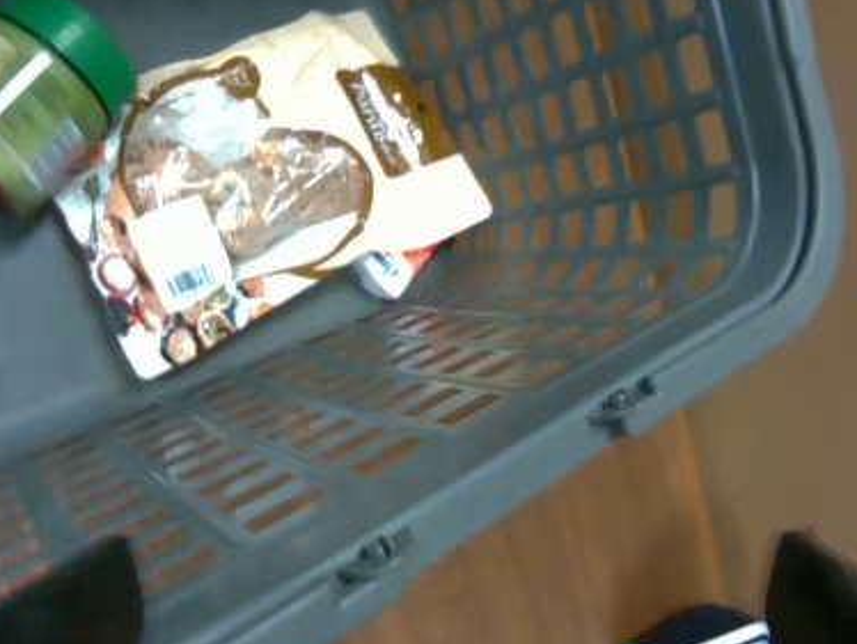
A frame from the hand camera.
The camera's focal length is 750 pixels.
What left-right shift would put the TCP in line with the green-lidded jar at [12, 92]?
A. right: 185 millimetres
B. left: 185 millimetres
B

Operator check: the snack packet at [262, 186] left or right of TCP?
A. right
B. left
B

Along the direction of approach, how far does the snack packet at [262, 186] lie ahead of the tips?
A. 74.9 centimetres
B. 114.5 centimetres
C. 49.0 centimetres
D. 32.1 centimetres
D

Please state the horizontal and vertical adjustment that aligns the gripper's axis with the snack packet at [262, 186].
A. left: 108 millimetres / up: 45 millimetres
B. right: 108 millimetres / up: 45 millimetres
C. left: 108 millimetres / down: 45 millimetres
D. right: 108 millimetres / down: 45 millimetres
C

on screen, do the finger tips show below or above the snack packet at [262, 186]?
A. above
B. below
B

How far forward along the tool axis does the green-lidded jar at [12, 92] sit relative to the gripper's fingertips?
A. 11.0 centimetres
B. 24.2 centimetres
B

